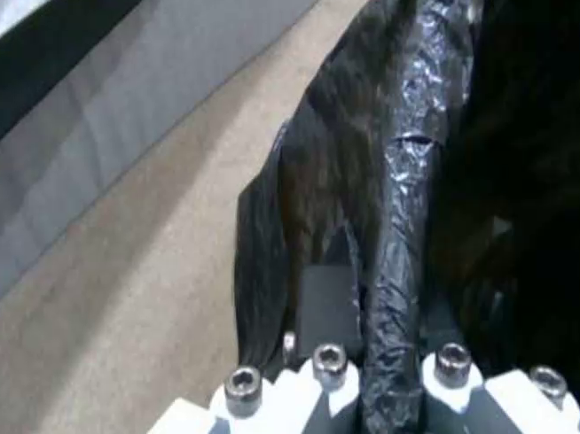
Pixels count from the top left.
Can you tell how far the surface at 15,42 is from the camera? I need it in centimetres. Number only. 39.8
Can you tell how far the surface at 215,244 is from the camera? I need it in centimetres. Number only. 59.7
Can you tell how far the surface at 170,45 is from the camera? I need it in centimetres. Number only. 64.6
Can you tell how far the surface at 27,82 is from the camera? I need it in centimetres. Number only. 43.2
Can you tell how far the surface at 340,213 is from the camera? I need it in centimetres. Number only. 13.0
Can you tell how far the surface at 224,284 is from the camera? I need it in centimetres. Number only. 56.0
